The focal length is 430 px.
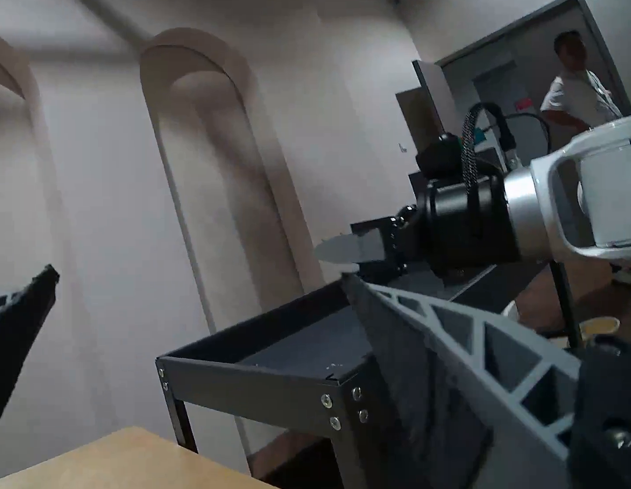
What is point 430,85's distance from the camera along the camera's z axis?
3.771m

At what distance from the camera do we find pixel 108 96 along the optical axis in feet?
5.551

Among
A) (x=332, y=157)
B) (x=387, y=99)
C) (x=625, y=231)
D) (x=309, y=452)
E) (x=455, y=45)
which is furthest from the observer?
(x=455, y=45)

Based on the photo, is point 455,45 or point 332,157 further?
point 455,45

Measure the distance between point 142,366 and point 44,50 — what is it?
1383 mm

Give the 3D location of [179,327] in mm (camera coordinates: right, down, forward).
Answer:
(-546, 362, 1777)

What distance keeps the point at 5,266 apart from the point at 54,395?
1.770ft

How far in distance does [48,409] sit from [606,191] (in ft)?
5.984

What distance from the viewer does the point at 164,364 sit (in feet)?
2.010

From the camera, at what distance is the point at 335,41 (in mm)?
3480

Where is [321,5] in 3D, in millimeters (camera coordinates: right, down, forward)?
(127, -2011, 3474)

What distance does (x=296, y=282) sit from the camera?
2.565 m

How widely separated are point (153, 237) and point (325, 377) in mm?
1515

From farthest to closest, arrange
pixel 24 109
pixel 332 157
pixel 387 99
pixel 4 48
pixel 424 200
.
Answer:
1. pixel 387 99
2. pixel 332 157
3. pixel 24 109
4. pixel 4 48
5. pixel 424 200

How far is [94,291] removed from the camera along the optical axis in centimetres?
153.3

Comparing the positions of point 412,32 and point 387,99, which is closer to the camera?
point 387,99

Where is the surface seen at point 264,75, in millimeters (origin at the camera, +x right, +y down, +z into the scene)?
(-266, -990, 2443)

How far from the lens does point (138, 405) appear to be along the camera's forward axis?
1.599 meters

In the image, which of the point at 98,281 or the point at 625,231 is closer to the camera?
the point at 625,231

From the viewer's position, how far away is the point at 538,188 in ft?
1.115

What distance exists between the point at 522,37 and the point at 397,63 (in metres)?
1.158

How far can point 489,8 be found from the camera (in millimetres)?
3958

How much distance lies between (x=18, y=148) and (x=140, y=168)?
536mm
